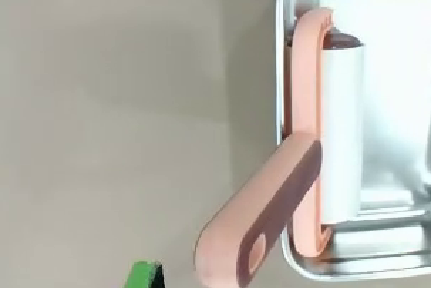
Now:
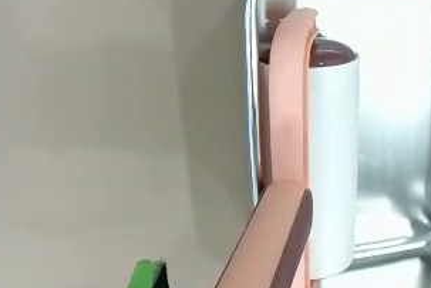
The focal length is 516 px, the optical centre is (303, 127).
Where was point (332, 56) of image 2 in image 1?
[343, 43]
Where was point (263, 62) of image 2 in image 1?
[289, 45]
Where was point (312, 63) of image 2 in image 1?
[325, 46]
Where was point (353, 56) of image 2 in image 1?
[359, 44]
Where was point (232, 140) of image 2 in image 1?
[265, 113]
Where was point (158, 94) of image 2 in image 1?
[208, 73]
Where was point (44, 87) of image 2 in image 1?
[118, 63]
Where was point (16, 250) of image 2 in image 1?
[81, 198]
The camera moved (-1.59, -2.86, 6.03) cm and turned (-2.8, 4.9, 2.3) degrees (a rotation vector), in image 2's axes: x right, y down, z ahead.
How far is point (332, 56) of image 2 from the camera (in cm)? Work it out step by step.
Match in image 1: (343, 43)
Lens distortion: small
Corrected for the turn = (343, 43) rotated by (2.8, -4.9, -2.3) degrees = (295, 16)
Shift in y = 16 - 56 = -40 px
Pixels from centre = 16 - 127 = -111 px
Depth = (focal length · move down - pixels from centre · move ahead) / shift = (516 · (-2.86) - (-111) · 6.03) / (-40) = (-1475.76 - (-669.33)) / (-40) = -806.43 / (-40) = 20.2 cm
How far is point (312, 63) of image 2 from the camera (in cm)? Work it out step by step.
Match in image 1: (325, 46)
Lens distortion: small
Corrected for the turn = (325, 46) rotated by (2.8, -4.9, -2.3) degrees = (277, 20)
Shift in y = 20 - 63 = -43 px
Pixels from centre = 20 - 127 = -107 px
Depth = (focal length · move down - pixels from centre · move ahead) / shift = (516 · (-2.86) - (-107) · 6.03) / (-43) = (-1475.76 - (-645.21)) / (-43) = -830.55 / (-43) = 19.3 cm
